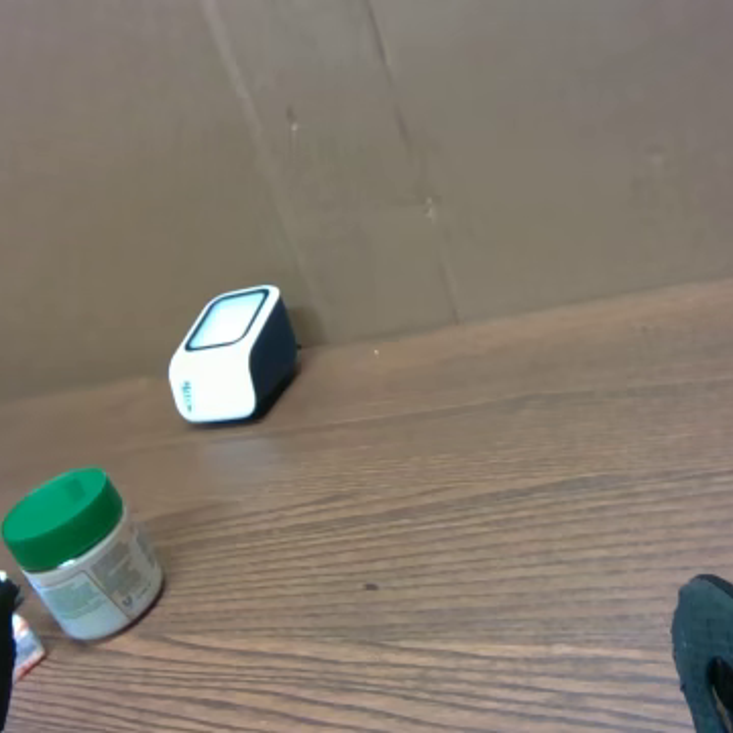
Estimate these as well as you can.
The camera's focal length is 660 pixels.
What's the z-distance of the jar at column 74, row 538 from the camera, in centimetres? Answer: About 36.7 centimetres from the camera.
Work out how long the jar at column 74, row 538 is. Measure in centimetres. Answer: Probably 9.8 centimetres.
